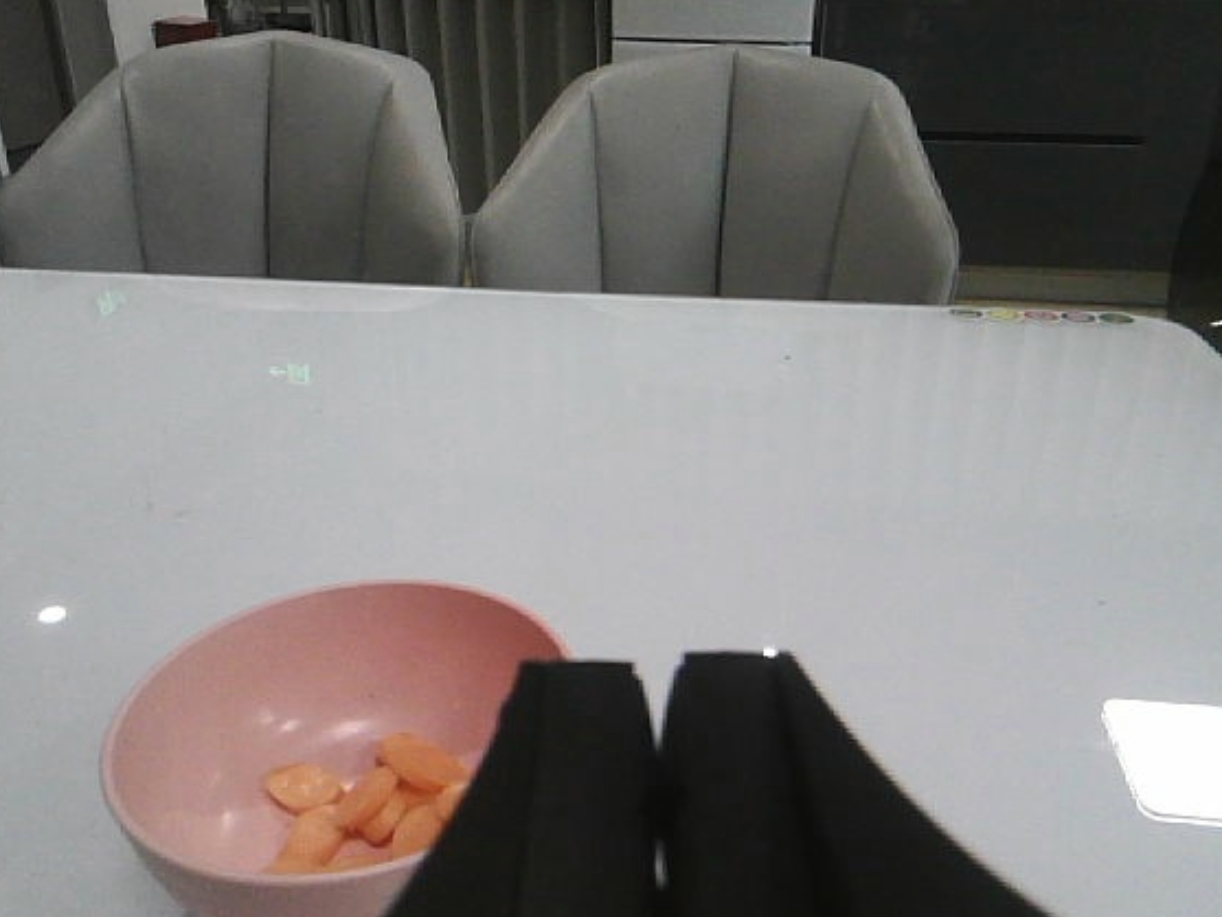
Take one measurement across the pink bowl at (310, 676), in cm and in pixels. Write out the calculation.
Actual size ≈ 12.5 cm
Edges: (185, 905), (410, 583)
Apparent size = √((410 − 185)² + (905 − 583)²) = 393 px
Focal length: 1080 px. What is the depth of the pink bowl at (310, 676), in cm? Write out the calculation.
Distance = focal length × actual size / apparent size = 1080 × 12.5 / 393 = 34.4 cm
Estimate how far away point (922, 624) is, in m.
0.46
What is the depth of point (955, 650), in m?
0.45
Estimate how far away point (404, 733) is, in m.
0.38
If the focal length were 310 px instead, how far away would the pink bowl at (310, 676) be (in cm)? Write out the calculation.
Distance = focal length × actual size / apparent size = 310 × 12.5 / 393 = 9.9 cm
